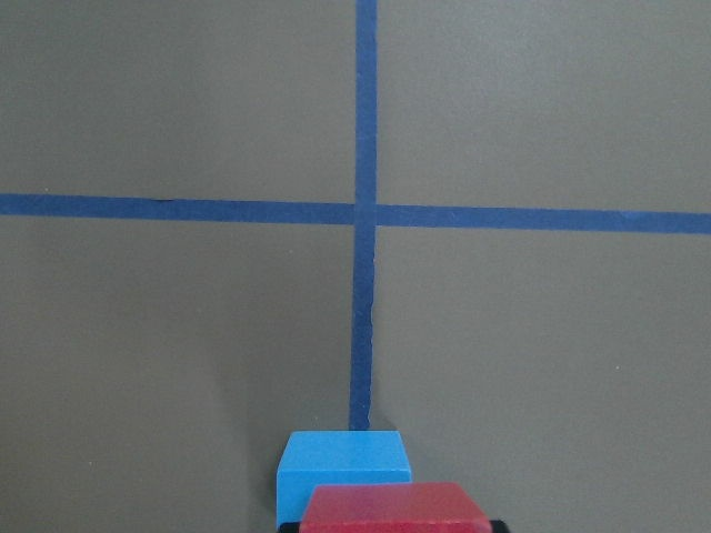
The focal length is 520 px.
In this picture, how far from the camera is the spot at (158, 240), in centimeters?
23.9 cm

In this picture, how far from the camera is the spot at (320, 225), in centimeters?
24.1 cm

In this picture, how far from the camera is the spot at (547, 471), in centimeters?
24.2 cm

